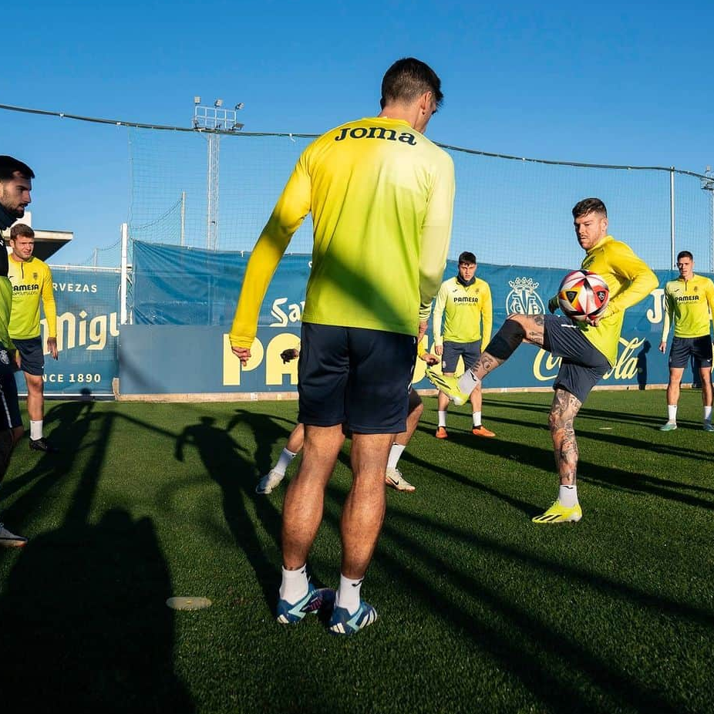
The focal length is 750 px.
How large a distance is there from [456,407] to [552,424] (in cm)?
877

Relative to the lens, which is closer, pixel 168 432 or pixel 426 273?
pixel 426 273

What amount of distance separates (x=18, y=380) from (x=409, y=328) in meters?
13.8

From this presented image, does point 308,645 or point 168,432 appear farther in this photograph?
point 168,432

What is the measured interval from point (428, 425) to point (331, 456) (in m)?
7.97

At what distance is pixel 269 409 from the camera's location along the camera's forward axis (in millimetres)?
12739

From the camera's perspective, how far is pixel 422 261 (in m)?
2.85

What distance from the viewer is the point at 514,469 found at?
6.68 m

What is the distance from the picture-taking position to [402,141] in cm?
274

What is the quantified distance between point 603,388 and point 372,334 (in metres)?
17.2

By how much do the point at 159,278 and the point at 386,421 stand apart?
12.4 m

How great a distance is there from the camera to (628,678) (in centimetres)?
238

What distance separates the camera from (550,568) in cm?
356

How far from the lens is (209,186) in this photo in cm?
1568

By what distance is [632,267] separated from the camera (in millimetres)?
5066

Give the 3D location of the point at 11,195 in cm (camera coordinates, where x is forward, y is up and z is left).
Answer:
(408, 87, 187)

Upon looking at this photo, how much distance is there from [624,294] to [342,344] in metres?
2.95

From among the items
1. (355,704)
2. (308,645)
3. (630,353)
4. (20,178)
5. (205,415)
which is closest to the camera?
(355,704)

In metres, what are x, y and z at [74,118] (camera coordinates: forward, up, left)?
(13.24, 4.18, 4.95)

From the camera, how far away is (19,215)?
4.20 meters

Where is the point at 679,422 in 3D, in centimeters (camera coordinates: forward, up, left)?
(1146, -99, -488)

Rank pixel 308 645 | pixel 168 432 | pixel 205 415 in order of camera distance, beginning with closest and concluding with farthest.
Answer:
pixel 308 645 → pixel 168 432 → pixel 205 415

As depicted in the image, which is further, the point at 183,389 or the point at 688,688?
the point at 183,389
